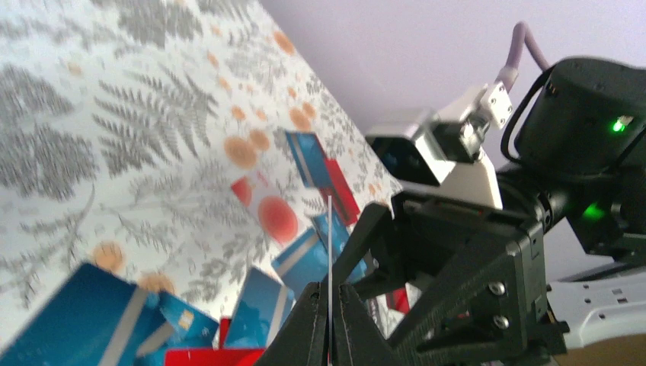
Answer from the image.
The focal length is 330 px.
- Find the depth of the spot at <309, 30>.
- ~63.5 centimeters.
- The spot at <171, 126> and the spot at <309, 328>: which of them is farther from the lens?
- The spot at <171, 126>.
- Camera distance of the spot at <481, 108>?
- ~16.9 centimeters.
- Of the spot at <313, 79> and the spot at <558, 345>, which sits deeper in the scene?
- The spot at <313, 79>.
